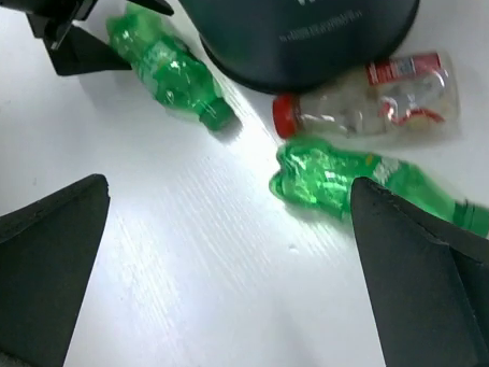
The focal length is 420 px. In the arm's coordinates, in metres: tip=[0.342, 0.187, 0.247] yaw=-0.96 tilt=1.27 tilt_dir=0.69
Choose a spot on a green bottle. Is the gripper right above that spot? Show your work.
Green bottle: pixel (175, 78)
Where the gripper would land: (306, 254)
Error right in the image ≈ -0.114 m
Error up in the image ≈ 0.164 m
Image right, in the arm's axes = (cos(yaw), sin(yaw)) = (cos(-0.96), sin(-0.96)) = (0.574, -0.819)
Image up, in the arm's axes = (-sin(yaw), cos(yaw)) = (0.819, 0.574)
Move = error right · image right + error up · image up = -0.114 · (0.574, -0.819) + 0.164 · (0.819, 0.574) = (0.069, 0.188) m
Goal = tip + move = (0.342, 0.187) + (0.069, 0.188) = (0.411, 0.375) m
Length of the move = √(0.069² + 0.188²) = 0.200 m
Lined up (within 0.02 m)? 0.200 ≥ 0.02, so no
